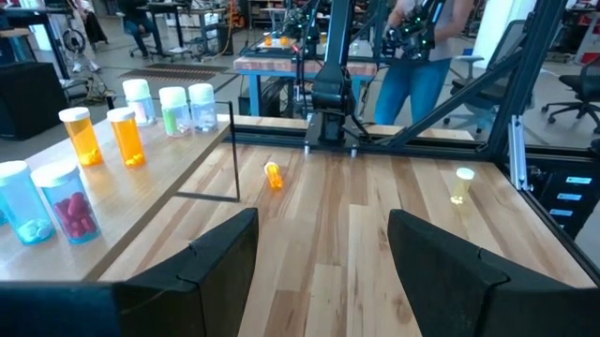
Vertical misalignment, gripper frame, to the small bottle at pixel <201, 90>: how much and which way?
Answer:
Up: 0.7 in
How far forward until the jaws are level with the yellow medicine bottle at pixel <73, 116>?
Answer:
Roughly 8.8 in
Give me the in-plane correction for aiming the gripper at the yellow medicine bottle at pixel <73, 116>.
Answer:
Left: 10.0 in; up: 0.0 in
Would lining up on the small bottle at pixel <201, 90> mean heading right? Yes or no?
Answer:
No
